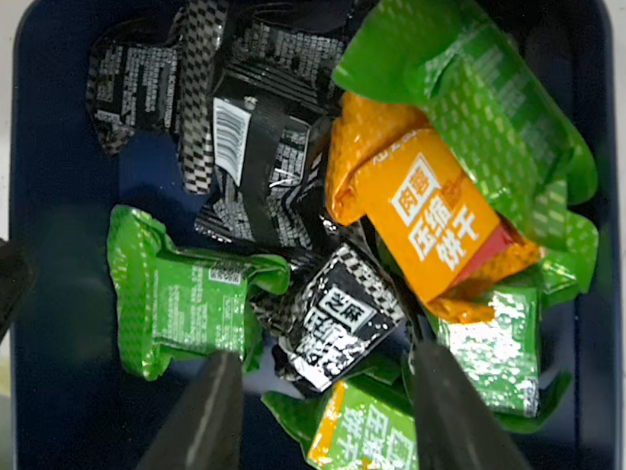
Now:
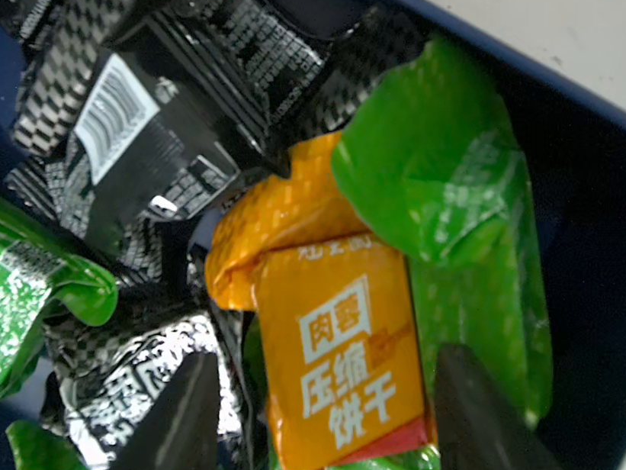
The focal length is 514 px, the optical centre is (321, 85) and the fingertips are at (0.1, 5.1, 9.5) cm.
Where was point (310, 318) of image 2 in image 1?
[397, 196]
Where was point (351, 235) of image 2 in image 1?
[402, 134]
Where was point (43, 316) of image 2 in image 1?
[249, 298]
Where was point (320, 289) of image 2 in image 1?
[395, 175]
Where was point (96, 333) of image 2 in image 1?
[286, 299]
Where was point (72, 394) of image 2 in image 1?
[288, 345]
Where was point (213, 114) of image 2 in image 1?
[283, 103]
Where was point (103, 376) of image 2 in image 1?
[301, 322]
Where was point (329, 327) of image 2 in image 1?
[412, 196]
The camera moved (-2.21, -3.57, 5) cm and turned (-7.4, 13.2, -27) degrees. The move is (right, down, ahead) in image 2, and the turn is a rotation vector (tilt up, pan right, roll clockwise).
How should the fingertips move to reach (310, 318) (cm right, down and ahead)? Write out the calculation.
In image 1: (397, 196)
Lens distortion: small
Without the rotation = (397, 196) rotated by (7.4, -13.2, 27) degrees = (239, 125)
Shift in y = 125 - 318 = -193 px
Pixels from centre = 125 - 85 = 40 px
Depth = (focal length * move down - pixels from centre * move ahead) / shift = (514 * (-3.57) - 40 * 5) / (-193) = (-1834.98 - 200) / (-193) = -2034.98 / (-193) = 10.5 cm
Right of the camera: about -0.2 cm
Down from the camera: about 4.4 cm
Offset = (right, down, depth) - fingertips = (-0.2, 4.4, 10.5) - (0.1, 5.1, 9.5) = (-0.3, -0.7, 1.0) cm
Is that point where the fingertips would close? maybe
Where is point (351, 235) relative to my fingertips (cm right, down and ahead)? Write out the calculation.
In image 1: (402, 134)
Lens distortion: small
Without the rotation = (402, 134) rotated by (7.4, -13.2, 27) degrees = (272, 73)
Shift in y = 73 - 235 = -162 px
Pixels from centre = 73 - 85 = -12 px
Depth = (focal length * move down - pixels from centre * move ahead) / shift = (514 * (-3.57) - (-12) * 5) / (-162) = (-1834.98 - (-60)) / (-162) = -1774.98 / (-162) = 11.0 cm
Right of the camera: about 0.6 cm
Down from the camera: about 3.0 cm
Offset = (right, down, depth) - fingertips = (0.6, 3.0, 11.0) - (0.1, 5.1, 9.5) = (0.5, -2.1, 1.5) cm
Is that point where the fingertips would close? no
